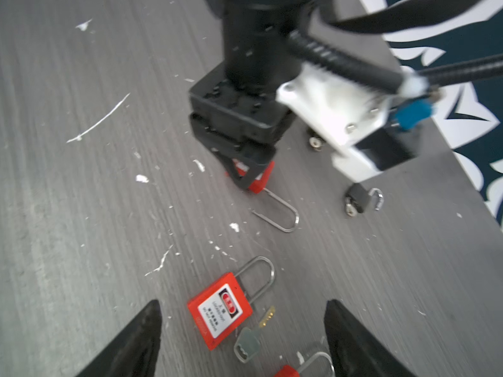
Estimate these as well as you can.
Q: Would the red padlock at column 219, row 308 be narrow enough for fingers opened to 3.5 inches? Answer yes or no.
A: Yes.
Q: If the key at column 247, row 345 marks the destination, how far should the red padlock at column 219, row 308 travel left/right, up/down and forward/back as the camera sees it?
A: Right by 0.9 inches; down by 1.6 inches; forward by 0.6 inches.
